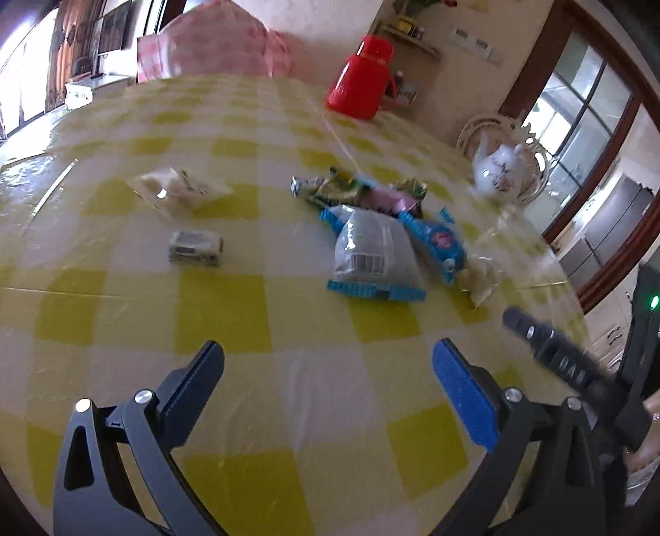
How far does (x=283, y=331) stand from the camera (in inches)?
5.87

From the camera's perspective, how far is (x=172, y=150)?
232 mm

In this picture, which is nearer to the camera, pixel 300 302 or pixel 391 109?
pixel 300 302

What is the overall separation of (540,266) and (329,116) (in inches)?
22.46

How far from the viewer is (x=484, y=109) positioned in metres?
1.00

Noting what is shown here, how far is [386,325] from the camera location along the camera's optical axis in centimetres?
17.8

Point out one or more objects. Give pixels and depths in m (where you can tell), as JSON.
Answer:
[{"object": "yellow-checked table", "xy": [223, 305], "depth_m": 0.145}, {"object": "red thermos", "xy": [363, 83], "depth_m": 0.496}, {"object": "white floral teapot", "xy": [501, 171], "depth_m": 0.461}, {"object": "small wrapped bar", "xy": [195, 248], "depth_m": 0.147}, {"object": "clear packet", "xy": [182, 192]}, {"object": "blue packet", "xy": [437, 243], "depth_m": 0.215}]

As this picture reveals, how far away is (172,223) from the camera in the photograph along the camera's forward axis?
0.17m

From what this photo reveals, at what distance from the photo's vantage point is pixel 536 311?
282 millimetres

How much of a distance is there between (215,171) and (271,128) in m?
0.17

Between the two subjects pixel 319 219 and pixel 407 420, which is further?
pixel 319 219

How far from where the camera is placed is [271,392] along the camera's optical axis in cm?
12.2

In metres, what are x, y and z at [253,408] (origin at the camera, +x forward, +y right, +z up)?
(0.113, -0.039, -0.071)

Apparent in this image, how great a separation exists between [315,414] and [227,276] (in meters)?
0.10

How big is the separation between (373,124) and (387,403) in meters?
0.63

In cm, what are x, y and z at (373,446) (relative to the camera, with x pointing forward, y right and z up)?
(11.8, 2.5, -10.0)

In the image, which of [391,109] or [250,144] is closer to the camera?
[250,144]

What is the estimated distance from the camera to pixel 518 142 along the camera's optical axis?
0.94 meters
